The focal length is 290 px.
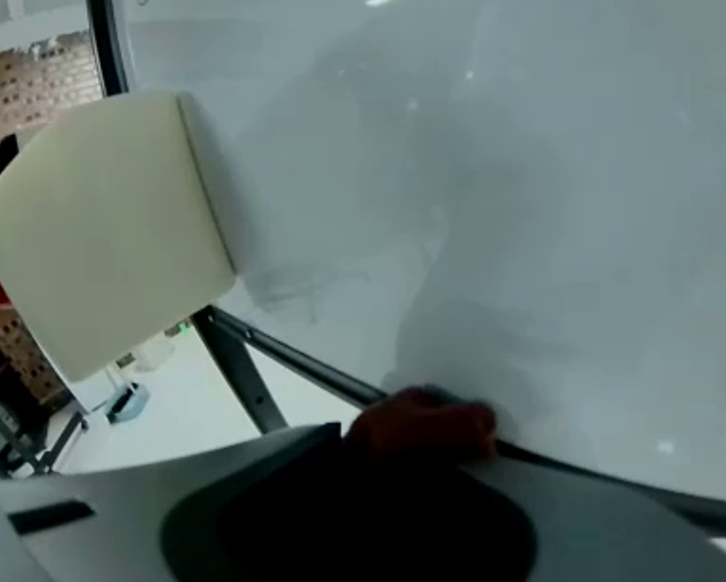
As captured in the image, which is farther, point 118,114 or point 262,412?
point 262,412

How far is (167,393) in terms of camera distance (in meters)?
1.464

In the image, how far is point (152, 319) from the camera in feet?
0.368

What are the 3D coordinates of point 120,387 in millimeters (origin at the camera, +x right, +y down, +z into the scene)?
(-1410, 581, 1323)

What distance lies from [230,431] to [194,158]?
141.0 centimetres

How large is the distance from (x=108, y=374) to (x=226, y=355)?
1.751 meters

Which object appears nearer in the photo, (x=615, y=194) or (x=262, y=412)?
(x=615, y=194)

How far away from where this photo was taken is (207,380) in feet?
5.048

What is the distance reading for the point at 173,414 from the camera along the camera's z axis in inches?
51.77

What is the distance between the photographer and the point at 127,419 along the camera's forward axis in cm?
127.3

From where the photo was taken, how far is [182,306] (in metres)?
0.123

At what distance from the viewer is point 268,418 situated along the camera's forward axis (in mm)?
317

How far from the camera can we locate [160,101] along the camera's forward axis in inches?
3.87

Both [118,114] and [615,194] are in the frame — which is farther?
[118,114]

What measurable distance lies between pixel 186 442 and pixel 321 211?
1537mm

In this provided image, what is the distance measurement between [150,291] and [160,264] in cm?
1.3

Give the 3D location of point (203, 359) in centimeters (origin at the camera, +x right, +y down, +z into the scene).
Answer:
(-105.0, 46.0, 172.3)
